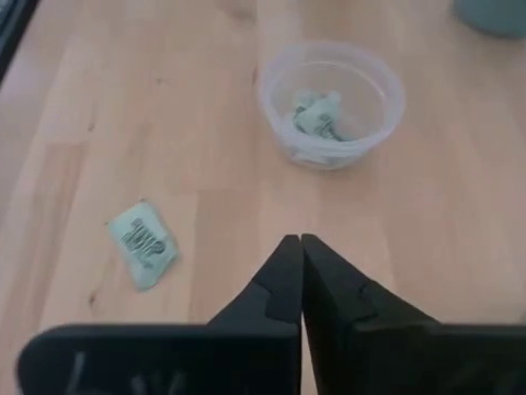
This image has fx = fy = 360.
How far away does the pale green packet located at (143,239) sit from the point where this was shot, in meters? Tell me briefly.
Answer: The depth of the pale green packet located at (143,239) is 0.252m.
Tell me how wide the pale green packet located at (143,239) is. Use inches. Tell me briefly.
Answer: The physical width of the pale green packet located at (143,239) comes out to 1.3in.
